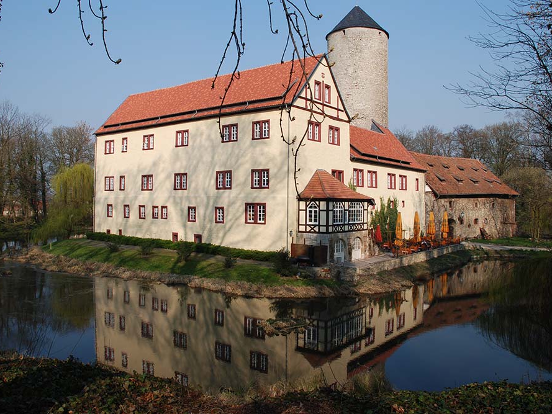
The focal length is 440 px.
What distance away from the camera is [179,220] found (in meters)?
24.1

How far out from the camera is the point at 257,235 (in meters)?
20.5

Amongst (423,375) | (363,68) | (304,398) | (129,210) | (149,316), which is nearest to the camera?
(304,398)

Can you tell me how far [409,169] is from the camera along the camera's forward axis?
2833 centimetres

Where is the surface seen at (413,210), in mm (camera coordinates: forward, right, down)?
(28728, 9081, 242)

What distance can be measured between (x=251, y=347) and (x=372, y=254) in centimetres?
1281

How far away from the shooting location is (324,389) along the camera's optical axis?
6634 millimetres

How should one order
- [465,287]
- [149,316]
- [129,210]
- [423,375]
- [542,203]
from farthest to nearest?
[129,210] → [542,203] → [465,287] → [149,316] → [423,375]

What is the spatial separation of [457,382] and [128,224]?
72.6ft

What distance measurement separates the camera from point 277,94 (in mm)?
20204

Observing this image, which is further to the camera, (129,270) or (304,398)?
(129,270)

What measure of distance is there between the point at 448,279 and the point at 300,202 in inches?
334

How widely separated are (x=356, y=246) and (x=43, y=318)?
13730 mm

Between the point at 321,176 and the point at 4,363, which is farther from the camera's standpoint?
the point at 321,176

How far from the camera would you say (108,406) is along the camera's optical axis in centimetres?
552

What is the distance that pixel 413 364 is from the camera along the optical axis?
35.0ft

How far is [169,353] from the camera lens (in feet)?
35.9

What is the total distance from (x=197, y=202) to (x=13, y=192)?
20975 millimetres

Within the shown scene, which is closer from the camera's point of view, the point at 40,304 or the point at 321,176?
the point at 40,304

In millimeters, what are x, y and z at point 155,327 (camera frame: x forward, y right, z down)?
(13085, -3590, 3591)

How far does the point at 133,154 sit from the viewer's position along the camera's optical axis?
26819mm

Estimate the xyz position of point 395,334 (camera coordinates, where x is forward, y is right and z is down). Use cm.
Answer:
(1315, 361, 385)

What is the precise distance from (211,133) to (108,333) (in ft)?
40.5
